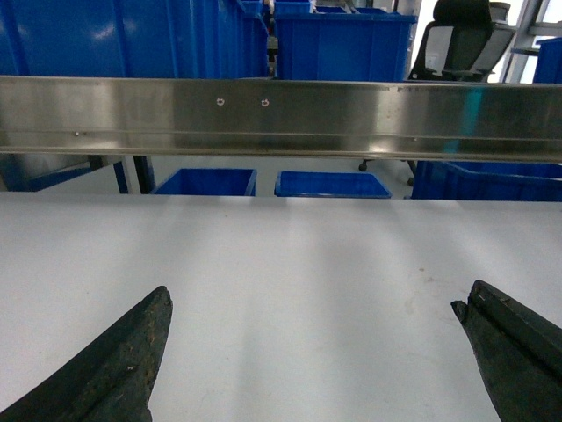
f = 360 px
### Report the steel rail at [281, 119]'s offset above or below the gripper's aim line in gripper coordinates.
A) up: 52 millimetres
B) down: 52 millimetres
B) down: 52 millimetres

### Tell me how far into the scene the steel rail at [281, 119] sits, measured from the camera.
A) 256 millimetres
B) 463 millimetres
B) 463 millimetres

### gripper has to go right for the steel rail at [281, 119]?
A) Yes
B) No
B) No

